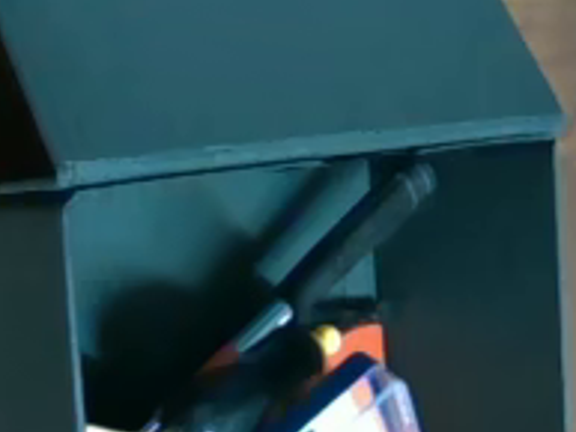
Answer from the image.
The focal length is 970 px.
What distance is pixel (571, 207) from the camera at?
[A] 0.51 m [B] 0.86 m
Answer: A
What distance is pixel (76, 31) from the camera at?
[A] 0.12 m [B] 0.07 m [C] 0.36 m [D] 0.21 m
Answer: D
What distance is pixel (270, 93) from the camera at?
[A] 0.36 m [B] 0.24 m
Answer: B
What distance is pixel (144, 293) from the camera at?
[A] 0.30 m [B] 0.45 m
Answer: A
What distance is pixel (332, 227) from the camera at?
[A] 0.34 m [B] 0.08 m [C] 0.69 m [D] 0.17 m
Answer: A
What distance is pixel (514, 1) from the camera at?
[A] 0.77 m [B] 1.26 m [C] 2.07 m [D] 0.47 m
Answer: D
